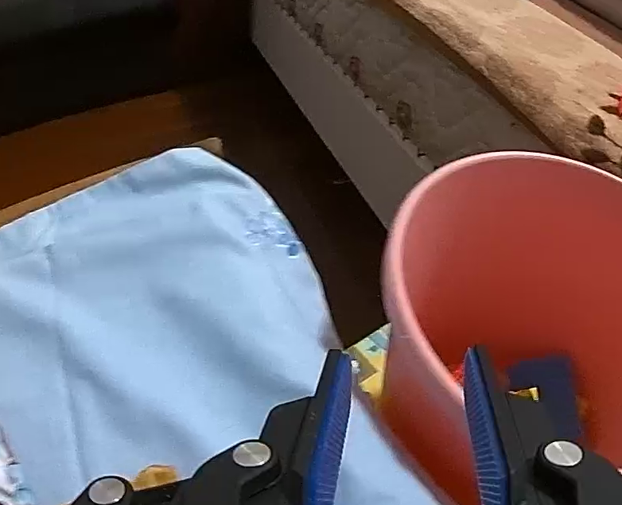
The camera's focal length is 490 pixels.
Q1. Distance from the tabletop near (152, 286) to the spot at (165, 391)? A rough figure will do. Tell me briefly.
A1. Between the spot at (165, 391) and the tabletop near (152, 286), the distance is 6 cm.

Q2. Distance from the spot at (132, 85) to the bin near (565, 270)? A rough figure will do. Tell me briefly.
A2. Between the bin near (565, 270) and the spot at (132, 85), the distance is 118 cm.

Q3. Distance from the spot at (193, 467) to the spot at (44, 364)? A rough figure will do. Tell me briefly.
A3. Between the spot at (44, 364) and the spot at (193, 467), the distance is 10 cm.

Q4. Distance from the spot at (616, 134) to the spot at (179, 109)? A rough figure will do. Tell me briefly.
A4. Between the spot at (179, 109) and the spot at (616, 134), the distance is 108 cm.

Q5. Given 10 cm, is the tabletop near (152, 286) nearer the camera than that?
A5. no

